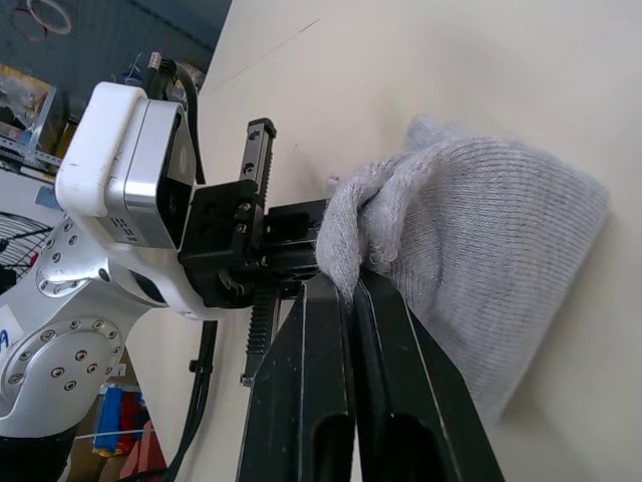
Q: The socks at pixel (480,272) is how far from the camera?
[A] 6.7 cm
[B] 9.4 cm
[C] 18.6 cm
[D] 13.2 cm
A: B
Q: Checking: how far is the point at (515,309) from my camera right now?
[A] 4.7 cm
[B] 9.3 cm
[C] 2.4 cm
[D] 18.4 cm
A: B
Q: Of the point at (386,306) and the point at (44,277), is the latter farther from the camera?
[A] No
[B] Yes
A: B
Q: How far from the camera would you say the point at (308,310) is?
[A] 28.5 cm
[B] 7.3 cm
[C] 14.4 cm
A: B
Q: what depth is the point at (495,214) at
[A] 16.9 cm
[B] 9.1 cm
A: B
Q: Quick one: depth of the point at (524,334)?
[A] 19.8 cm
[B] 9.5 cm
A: B
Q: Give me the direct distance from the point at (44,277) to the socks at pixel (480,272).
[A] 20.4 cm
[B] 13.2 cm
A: A
